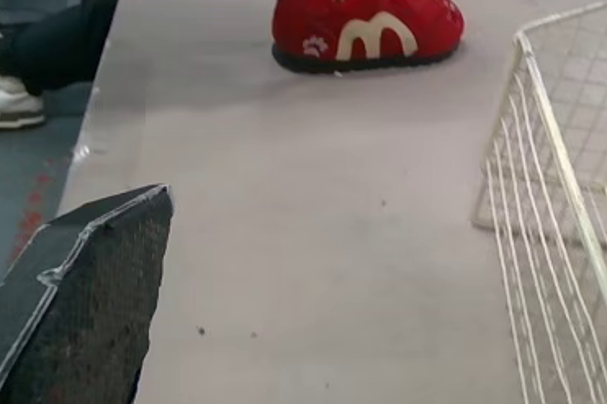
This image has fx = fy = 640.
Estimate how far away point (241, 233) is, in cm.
29.4
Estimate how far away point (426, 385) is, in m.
0.238
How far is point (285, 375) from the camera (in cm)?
23.5
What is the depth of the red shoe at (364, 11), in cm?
45.8
